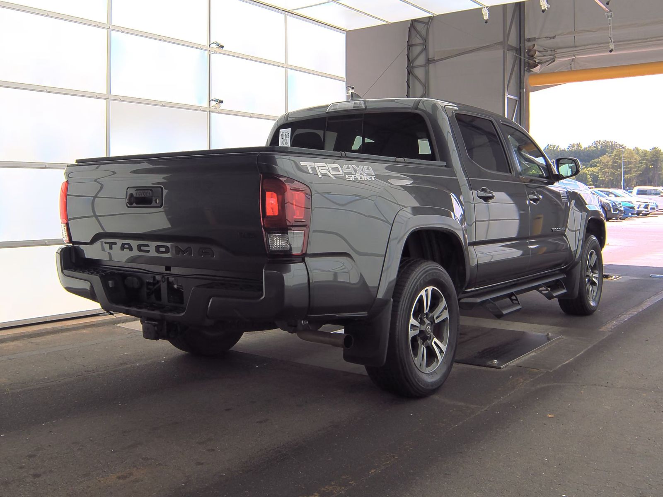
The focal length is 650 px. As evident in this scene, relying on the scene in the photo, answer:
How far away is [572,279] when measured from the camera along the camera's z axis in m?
6.91

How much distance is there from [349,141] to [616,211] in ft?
101

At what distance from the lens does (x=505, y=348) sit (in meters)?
5.76

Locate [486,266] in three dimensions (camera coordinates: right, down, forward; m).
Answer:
(1.20, 0.14, 5.03)

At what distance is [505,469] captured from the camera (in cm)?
324

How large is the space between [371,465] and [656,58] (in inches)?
934

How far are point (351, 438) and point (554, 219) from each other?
3.57 m

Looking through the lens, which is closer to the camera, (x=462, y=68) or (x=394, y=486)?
(x=394, y=486)

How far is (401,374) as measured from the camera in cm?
413

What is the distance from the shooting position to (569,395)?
4.40 m

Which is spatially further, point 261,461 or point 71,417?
point 71,417

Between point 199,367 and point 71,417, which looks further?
point 199,367

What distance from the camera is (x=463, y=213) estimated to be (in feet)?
15.5

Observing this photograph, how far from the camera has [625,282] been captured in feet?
33.1

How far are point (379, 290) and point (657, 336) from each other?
3751 mm

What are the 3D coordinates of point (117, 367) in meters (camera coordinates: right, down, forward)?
(-1.77, 0.98, 5.37)

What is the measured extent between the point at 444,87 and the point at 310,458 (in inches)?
865

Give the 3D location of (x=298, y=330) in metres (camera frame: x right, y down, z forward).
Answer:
(-0.19, 0.47, 3.68)

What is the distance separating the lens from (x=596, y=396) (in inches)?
173

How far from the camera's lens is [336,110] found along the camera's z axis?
5348 millimetres

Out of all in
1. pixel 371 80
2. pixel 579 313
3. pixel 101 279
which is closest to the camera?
pixel 101 279

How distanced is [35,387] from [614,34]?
20.1m

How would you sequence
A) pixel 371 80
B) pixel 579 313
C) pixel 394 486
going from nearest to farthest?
1. pixel 394 486
2. pixel 579 313
3. pixel 371 80
